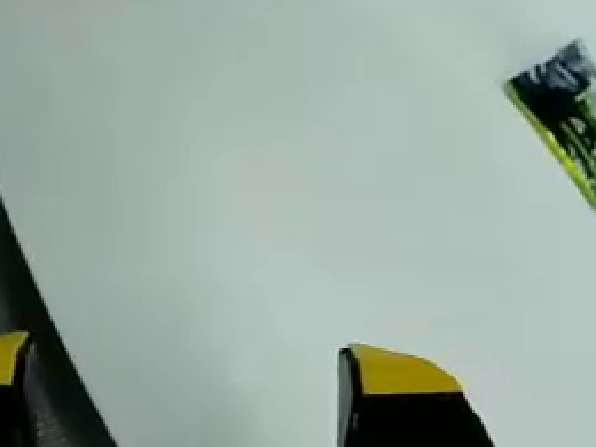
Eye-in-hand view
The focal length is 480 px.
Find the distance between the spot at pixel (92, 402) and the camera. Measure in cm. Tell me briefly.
Depth: 15 cm.
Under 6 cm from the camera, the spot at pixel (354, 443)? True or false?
False
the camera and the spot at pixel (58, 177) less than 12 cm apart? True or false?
False
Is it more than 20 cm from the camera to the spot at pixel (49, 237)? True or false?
False
